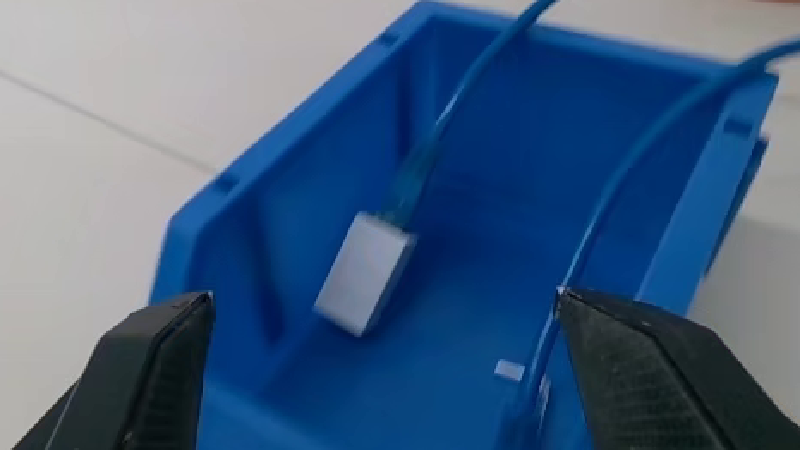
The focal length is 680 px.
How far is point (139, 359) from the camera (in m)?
0.074
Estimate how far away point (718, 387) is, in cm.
6.9
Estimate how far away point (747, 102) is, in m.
0.183
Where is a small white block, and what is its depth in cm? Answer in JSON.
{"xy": [373, 255], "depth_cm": 22.6}
